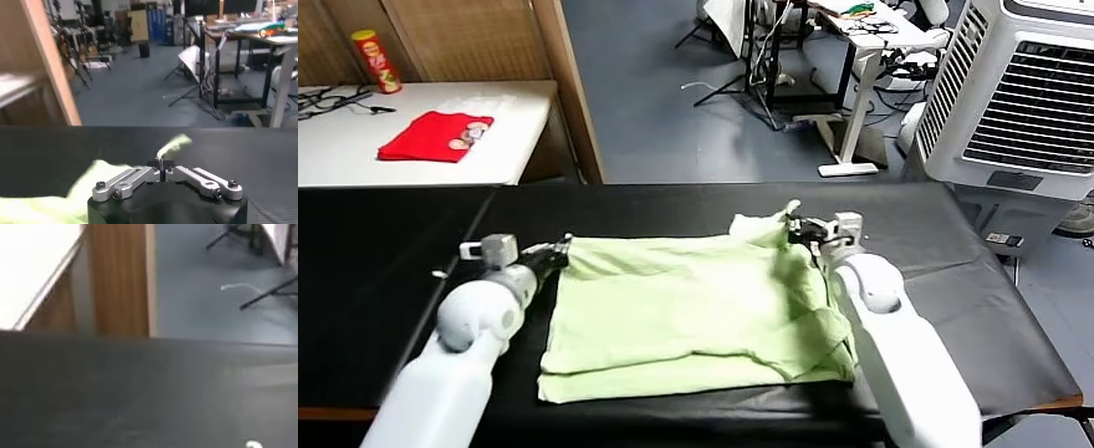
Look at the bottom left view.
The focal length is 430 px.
- farthest of point (160, 352) and point (163, 310): point (163, 310)
- camera depth of point (17, 379): 0.40m
- range offset point (230, 258) behind point (239, 315): 0.78m
- closer: point (199, 335) or point (116, 328): point (116, 328)
